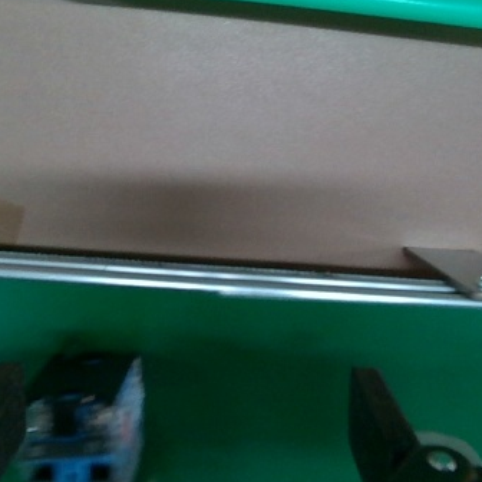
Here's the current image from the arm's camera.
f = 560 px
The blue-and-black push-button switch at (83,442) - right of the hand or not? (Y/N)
N
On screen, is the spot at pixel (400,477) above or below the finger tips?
below
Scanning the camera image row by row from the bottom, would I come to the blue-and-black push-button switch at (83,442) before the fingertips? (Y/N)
Y
